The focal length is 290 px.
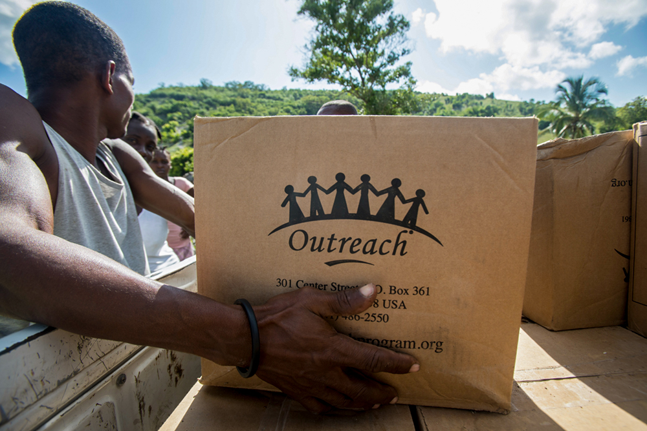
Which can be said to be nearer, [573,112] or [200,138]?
[200,138]

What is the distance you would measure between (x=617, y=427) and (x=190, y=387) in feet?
4.42

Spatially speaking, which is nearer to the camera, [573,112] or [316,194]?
[316,194]

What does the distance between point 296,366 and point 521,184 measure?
653 millimetres

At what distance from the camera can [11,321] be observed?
68 cm

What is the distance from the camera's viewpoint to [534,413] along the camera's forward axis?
2.30 feet

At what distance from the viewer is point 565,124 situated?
24344 millimetres

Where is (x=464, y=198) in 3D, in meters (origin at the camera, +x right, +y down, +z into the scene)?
(0.32, -0.04, 0.67)

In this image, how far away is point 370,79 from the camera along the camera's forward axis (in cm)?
1371

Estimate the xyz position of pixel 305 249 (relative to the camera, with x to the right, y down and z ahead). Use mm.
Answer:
(-43, 83, 715)

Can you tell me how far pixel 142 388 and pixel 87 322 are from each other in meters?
0.49

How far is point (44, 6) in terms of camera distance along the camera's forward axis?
39.6 inches

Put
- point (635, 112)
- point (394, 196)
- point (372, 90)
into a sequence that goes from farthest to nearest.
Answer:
point (635, 112), point (372, 90), point (394, 196)

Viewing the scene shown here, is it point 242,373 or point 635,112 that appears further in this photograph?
point 635,112

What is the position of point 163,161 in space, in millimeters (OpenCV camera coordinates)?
(-1749, -586, 3215)

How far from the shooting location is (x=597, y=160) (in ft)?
3.09

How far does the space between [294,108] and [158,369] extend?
48942mm

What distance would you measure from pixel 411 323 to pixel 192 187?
267 cm

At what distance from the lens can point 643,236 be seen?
927 millimetres

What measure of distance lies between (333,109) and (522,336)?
1805mm

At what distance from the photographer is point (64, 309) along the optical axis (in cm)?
55

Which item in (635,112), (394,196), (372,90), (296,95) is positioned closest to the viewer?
(394,196)

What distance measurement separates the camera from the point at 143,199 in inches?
57.0
